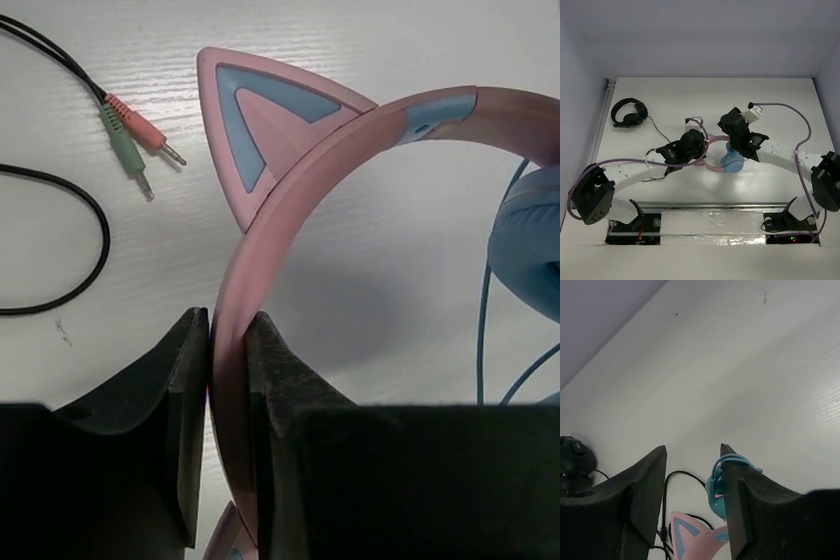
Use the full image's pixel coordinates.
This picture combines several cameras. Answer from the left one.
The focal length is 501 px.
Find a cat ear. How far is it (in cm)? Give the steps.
Pixel: (250, 118)
Edge pixels: (199, 54), (300, 158)
Size in the image = √((300 - 199)² + (158 - 54)²) = 145 px
True size ≈ 4.0 cm
Distance = focal length × true size / size in the image = 501 × 4.0 / 145 = 13.8 cm
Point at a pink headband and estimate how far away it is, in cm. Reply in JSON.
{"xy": [346, 148], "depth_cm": 13.7}
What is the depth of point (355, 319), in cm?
27.0
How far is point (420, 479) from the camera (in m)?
0.031
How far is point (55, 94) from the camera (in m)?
0.224
